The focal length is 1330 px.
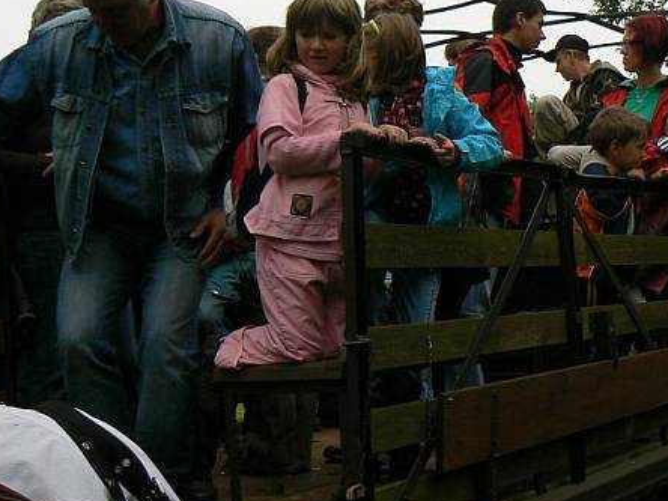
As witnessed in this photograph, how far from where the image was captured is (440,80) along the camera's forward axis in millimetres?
3836

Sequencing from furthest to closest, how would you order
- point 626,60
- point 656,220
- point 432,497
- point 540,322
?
point 626,60 > point 656,220 > point 540,322 > point 432,497

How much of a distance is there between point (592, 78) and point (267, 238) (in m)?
4.13

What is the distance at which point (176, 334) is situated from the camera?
12.3 ft

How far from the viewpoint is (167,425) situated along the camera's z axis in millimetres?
3753

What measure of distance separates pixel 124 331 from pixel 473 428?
3.65 feet

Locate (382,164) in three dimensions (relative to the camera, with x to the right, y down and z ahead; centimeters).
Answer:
(14, -25, 382)

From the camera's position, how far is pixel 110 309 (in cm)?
381

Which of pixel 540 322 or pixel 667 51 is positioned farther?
pixel 667 51

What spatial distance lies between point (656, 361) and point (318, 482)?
4.13 feet

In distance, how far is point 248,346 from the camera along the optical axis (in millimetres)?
3490

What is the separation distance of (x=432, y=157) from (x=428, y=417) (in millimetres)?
695

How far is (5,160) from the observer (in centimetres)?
401

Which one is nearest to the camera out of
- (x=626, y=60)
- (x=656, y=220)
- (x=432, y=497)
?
(x=432, y=497)

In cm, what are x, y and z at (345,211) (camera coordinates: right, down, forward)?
(3, -9, 308)

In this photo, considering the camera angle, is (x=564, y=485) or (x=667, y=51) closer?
(x=564, y=485)

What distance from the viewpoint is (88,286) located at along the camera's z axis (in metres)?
3.80

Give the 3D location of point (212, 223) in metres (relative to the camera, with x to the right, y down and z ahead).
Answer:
(-0.35, -0.08, 3.89)

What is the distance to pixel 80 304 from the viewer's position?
377 cm

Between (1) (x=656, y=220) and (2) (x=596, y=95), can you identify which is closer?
(1) (x=656, y=220)

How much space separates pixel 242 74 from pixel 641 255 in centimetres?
167

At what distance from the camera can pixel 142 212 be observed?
382cm

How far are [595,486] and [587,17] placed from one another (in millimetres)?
3916
